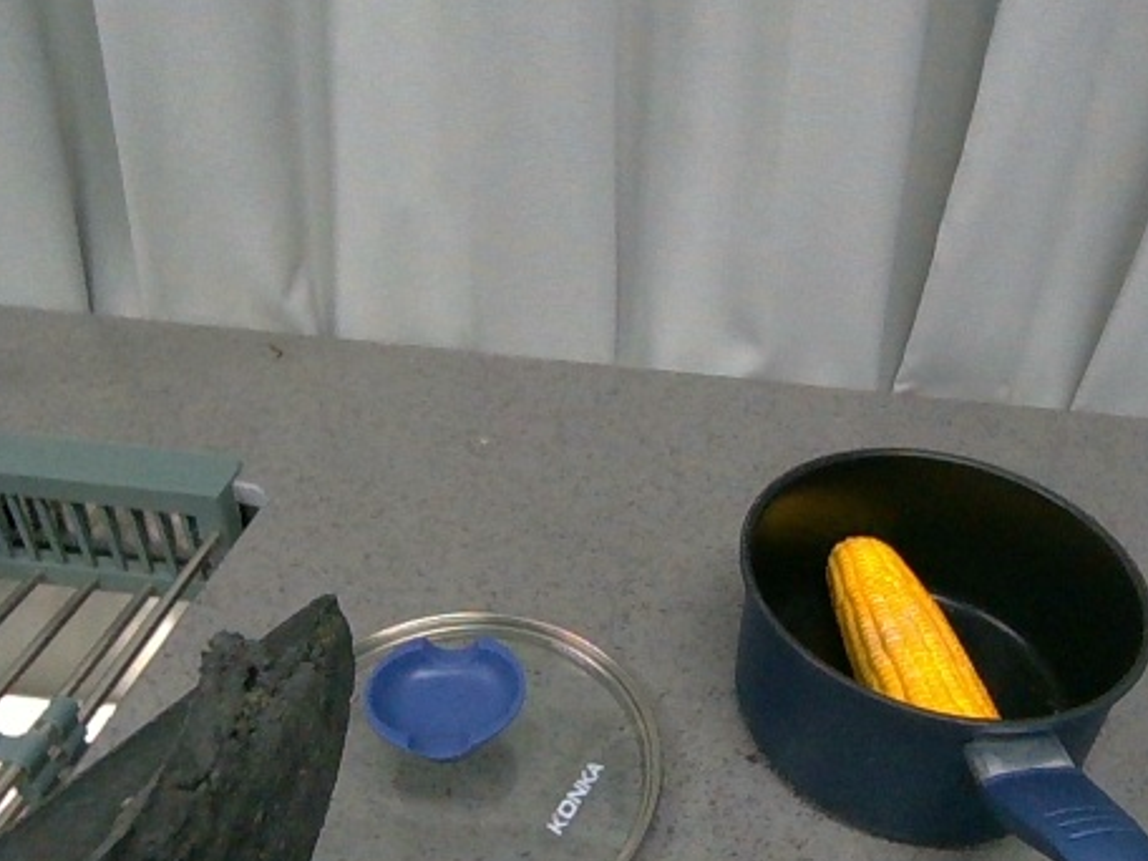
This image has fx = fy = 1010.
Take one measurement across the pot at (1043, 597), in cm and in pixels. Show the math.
True size ≈ 13.5 cm
Edges: (964, 845), (1142, 576)
Size in the image = √((1142 − 964)² + (845 − 576)²) = 323 px
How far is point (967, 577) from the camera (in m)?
0.508
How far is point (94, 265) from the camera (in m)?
0.738
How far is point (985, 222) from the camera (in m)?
0.620
